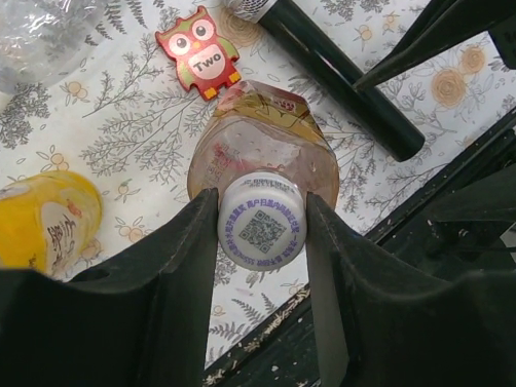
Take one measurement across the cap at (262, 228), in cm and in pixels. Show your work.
Actual size ≈ 3.4 cm
Edges: (262, 171), (262, 270)
Size in pixels = 270 - 171 = 99 px
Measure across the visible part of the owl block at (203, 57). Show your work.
Actual size ≈ 6.4 cm
Edges: (178, 19), (221, 85)
Size in pixels = √((221 - 178)² + (85 - 19)²) = 79 px
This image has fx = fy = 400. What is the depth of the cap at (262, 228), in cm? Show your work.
Distance from the camera = focal length · actual size / size in pixels = 400 · 3.4 / 99 = 13.7 cm
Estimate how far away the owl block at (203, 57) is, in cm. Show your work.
Distance from the camera = focal length · actual size / size in pixels = 400 · 6.4 / 79 = 32.4 cm
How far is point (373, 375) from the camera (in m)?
0.063
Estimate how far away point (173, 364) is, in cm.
7.7
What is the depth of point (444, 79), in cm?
41.0
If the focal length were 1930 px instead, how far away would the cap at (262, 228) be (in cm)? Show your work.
Distance from the camera = focal length · actual size / size in pixels = 1930 · 3.4 / 99 = 66.3 cm
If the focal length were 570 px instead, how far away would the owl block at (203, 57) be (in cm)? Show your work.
Distance from the camera = focal length · actual size / size in pixels = 570 · 6.4 / 79 = 46.2 cm
